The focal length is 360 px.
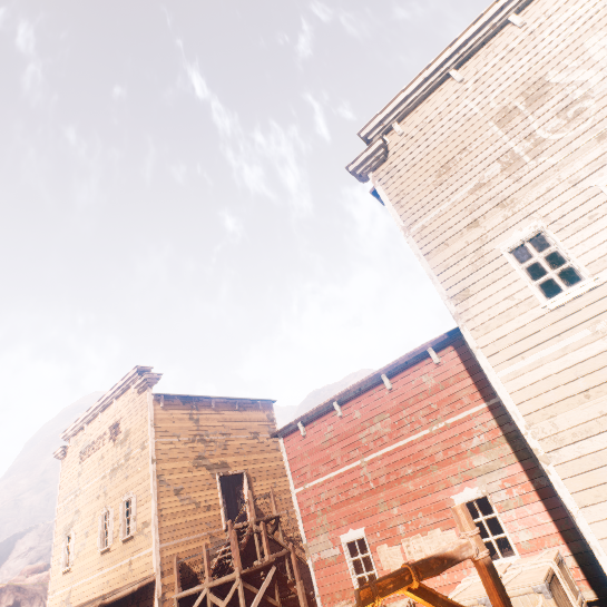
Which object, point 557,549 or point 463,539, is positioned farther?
point 557,549

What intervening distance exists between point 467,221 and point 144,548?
660 inches

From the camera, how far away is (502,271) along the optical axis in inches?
288

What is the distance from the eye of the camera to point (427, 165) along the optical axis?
913 cm

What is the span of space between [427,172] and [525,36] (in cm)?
380

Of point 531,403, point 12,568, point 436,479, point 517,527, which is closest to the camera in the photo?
point 531,403

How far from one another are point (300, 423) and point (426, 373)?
516cm

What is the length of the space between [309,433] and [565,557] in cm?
774

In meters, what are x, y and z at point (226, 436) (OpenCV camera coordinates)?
(-4.02, 6.95, 19.42)

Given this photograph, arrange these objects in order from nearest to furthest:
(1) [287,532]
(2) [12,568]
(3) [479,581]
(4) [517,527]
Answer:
(3) [479,581], (4) [517,527], (1) [287,532], (2) [12,568]

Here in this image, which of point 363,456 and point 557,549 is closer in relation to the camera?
point 557,549

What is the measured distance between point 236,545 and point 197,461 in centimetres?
566

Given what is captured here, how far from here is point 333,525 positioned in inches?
464

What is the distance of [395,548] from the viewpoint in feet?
33.9

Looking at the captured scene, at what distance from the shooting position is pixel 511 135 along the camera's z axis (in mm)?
7807

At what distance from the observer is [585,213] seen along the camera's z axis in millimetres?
6535

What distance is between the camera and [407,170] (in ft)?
31.2

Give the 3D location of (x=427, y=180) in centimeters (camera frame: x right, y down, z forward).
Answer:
(324, -321, 903)

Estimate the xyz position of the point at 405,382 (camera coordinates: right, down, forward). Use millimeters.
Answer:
(3244, 2453, 11220)

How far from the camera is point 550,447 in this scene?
20.2 feet

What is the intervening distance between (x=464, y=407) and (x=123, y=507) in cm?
1532

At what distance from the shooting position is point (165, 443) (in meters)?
16.8

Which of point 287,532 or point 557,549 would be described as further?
point 287,532
